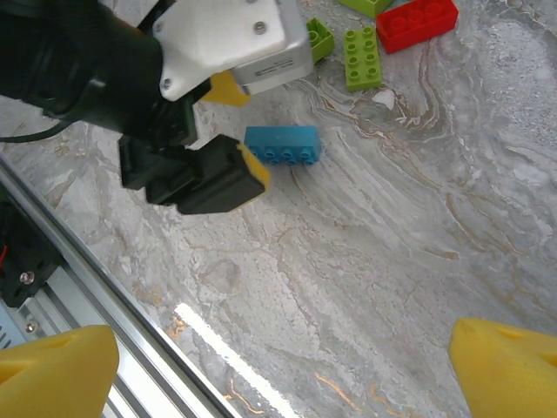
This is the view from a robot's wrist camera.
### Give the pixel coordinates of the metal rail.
(80, 277)

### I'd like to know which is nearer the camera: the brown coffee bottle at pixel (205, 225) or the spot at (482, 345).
Not in view

